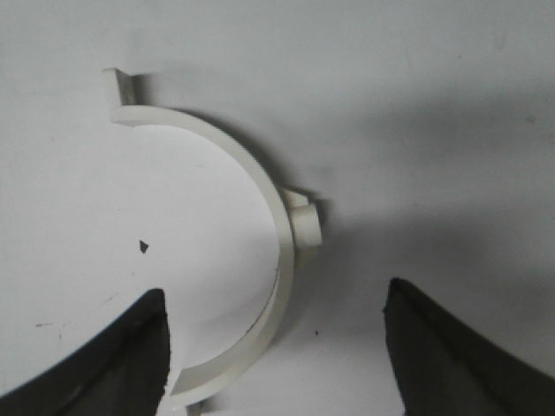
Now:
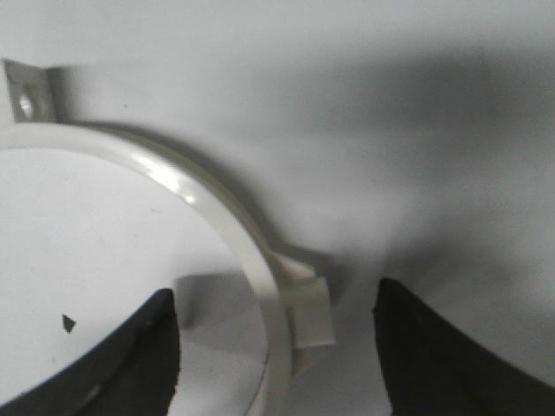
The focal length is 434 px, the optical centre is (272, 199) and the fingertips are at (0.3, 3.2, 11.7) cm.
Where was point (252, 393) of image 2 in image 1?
[268, 294]
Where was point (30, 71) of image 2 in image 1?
[125, 76]
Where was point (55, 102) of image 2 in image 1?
[136, 97]
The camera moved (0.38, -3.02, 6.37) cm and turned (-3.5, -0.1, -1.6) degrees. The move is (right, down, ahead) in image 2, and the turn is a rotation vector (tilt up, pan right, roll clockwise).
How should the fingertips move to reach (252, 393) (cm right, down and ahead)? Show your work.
Same point in image 1: (268, 294)
Lens distortion: small
Corrected for the turn = (268, 294) rotated by (3.5, 0.1, 1.6) degrees = (267, 266)
Disparity in y = 266 - 393 = -127 px
Pixels from centre = 266 - 199 = 67 px
Depth = (focal length * move down - pixels from centre * move ahead) / disparity = (434 * (-3.02) - 67 * 6.37) / (-127) = (-1310.68 - 426.79) / (-127) = -1737.47 / (-127) = 13.7 cm
Right of the camera = (x - centre x) * depth / focal length = (252 - 272) * 13.7 / 434 = -0.6 cm
Down from the camera = (y - centre y) * depth / focal length = (393 - 199) * 13.7 / 434 = 6.1 cm
From the fingertips = (right, down, depth) - fingertips = (-0.6, 6.1, 13.7) - (0.3, 3.2, 11.7) = (-0.9, 2.9, 2.0) cm
Between the fingers? no
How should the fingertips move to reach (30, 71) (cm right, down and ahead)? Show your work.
Same point in image 1: (125, 76)
Lens distortion: small
Corrected for the turn = (125, 76) rotated by (3.5, 0.1, 1.6) degrees = (127, 43)
Disparity in x = 127 - 30 = 97 px
Pixels from centre = 127 - 272 = -145 px
Depth = (focal length * move right - pixels from centre * move ahead) / disparity = (434 * 0.38 - (-145) * 6.37) / 97 = (164.92 - (-923.65)) / 97 = 1088.57 / 97 = 11.2 cm
Right of the camera = (x - centre x) * depth / focal length = (30 - 272) * 11.2 / 434 = -6.2 cm
Down from the camera = (y - centre y) * depth / focal length = (71 - 199) * 11.2 / 434 = -3.3 cm
From the fingertips = (right, down, depth) - fingertips = (-6.2, -3.3, 11.2) - (0.3, 3.2, 11.7) = (-6.5, -6.5, -0.5) cm
Between the fingers? no
